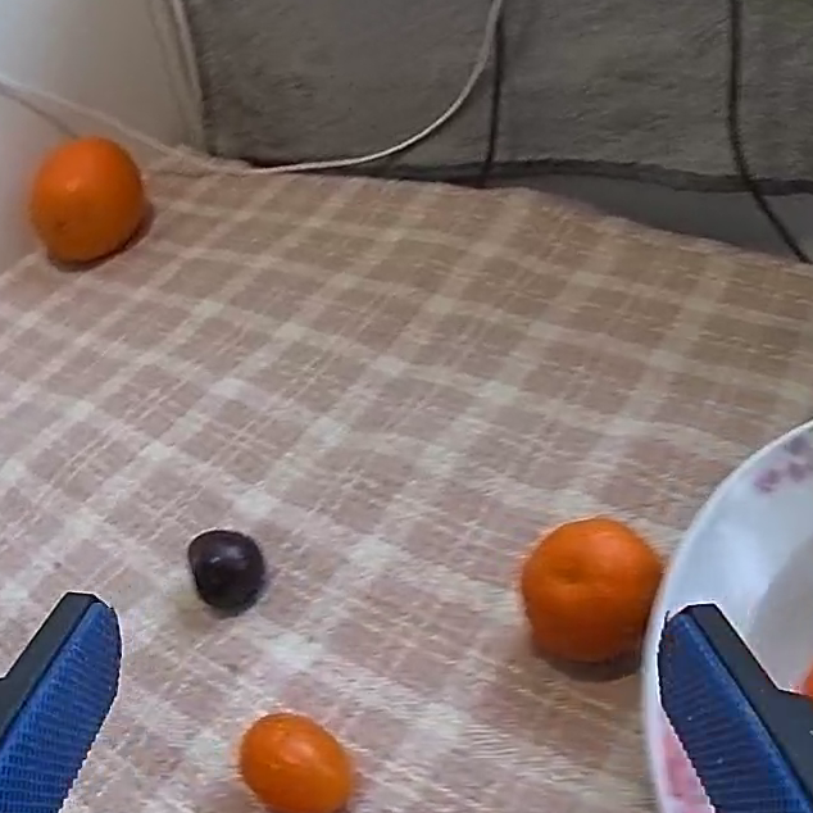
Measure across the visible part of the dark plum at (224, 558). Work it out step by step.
True size ≈ 2.7 cm
Opposite edges: (214, 528), (242, 612)
Size in the image = √((242 - 214)² + (612 - 528)²) = 89 px
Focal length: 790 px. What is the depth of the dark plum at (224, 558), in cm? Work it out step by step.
Depth = focal length × true size / size in the image = 790 × 2.7 / 89 = 24.0 cm
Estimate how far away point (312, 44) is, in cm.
40.7
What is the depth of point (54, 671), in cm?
9.1
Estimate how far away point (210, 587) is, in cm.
22.5
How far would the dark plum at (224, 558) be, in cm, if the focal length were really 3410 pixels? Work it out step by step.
Depth = focal length × true size / size in the image = 3410 × 2.7 / 89 = 103.4 cm
